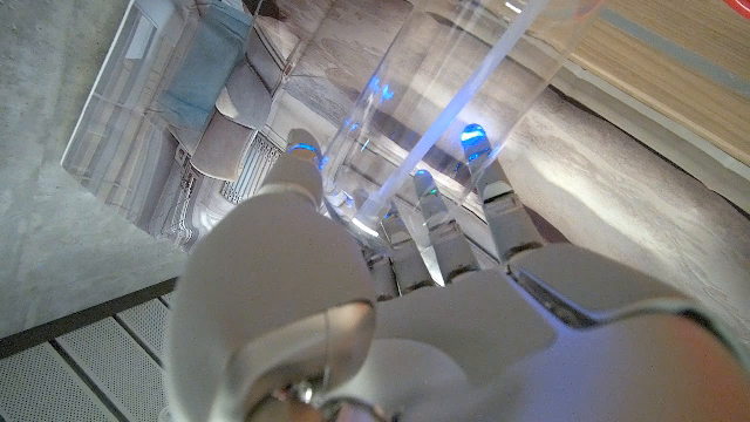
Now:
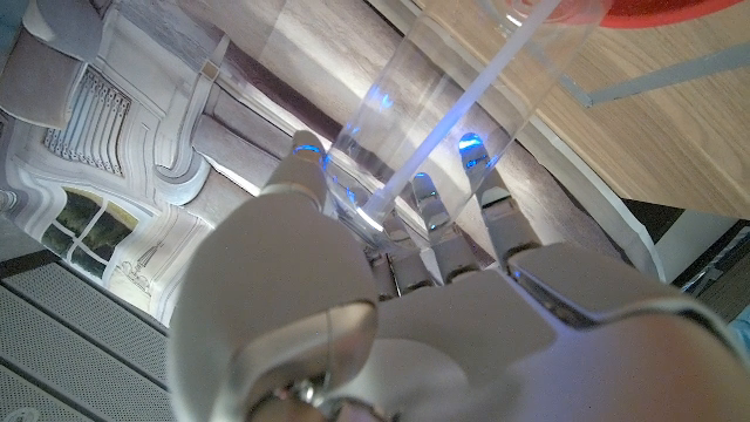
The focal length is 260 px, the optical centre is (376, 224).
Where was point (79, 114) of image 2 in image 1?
[248, 168]
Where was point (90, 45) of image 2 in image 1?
[261, 117]
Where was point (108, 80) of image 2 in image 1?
[271, 141]
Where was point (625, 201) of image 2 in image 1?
out of view
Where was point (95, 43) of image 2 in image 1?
[265, 115]
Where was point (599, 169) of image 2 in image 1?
out of view
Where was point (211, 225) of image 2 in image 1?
hidden
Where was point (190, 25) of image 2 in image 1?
[336, 92]
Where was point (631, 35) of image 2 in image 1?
out of view
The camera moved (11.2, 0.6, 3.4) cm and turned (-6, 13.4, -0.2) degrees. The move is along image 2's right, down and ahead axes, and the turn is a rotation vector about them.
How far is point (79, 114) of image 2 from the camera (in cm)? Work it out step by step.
Same point in image 1: (248, 168)
Lens distortion: small, but non-square pixels can throw off triangulation
Depth by eye ≈ 48.4 cm
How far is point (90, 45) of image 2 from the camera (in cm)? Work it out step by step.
Same point in image 1: (261, 117)
Lens distortion: small, but non-square pixels can throw off triangulation
Depth by eye ≈ 45.3 cm
